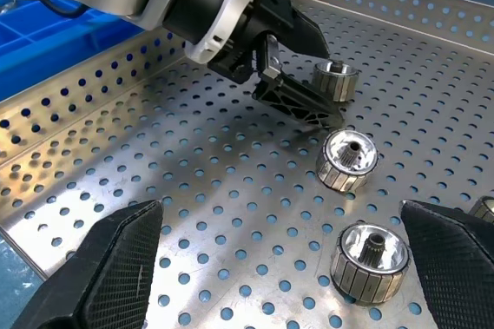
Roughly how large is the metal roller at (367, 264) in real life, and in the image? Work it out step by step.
Actual span ≈ 4.0 cm
Edge pixels: (353, 297), (384, 228)
Apparent span = sqrt((384 - 353)^2 + (297 - 228)^2) = 76 px
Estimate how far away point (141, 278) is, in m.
0.081
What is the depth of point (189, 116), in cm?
27.5
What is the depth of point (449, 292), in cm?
7.7
